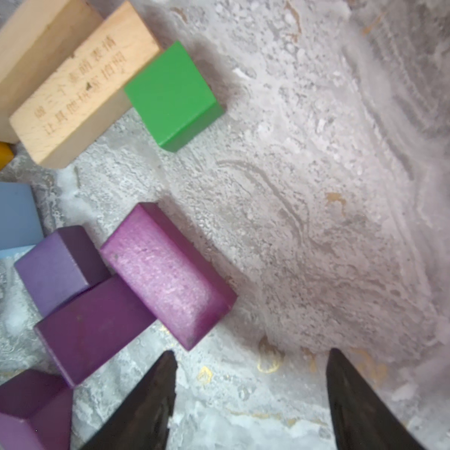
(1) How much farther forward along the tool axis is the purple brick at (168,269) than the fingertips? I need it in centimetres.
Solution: approximately 2.7 centimetres
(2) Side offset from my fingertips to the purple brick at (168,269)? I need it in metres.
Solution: 0.035 metres to the left
